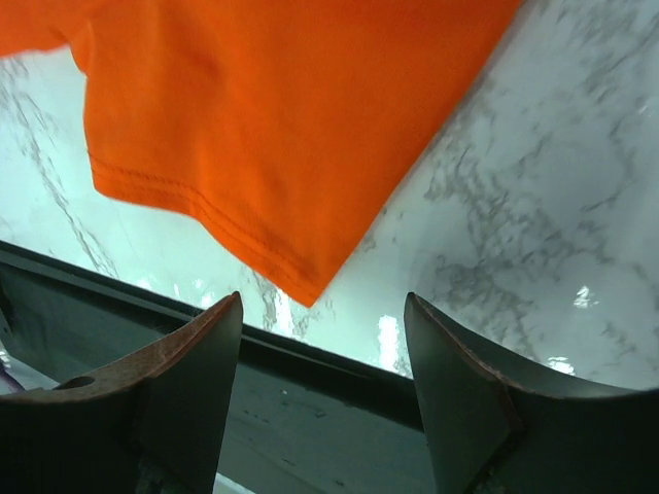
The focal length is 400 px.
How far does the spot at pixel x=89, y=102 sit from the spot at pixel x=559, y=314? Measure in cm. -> 19.7 cm.
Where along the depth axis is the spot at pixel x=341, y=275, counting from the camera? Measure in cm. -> 16.7 cm.
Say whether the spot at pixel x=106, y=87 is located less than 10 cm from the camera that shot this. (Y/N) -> N.
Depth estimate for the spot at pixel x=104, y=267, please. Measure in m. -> 0.260 m.
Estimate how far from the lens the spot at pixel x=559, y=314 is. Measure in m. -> 0.129 m.
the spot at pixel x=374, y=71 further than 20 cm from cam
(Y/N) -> N.
